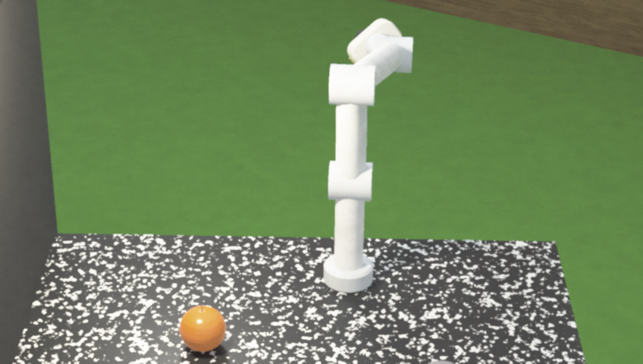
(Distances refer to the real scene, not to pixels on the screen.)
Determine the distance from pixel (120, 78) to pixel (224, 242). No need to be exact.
2.6 m.
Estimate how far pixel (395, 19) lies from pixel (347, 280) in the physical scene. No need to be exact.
3.2 m.
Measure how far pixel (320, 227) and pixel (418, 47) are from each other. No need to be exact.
1.4 m.
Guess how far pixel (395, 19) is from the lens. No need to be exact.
5.5 m.
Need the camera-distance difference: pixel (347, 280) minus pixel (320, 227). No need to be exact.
-1.7 m.
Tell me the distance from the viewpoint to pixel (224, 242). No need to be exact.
2.6 m.
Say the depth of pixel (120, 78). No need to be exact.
5.0 m.
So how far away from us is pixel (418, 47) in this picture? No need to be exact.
5.3 m.
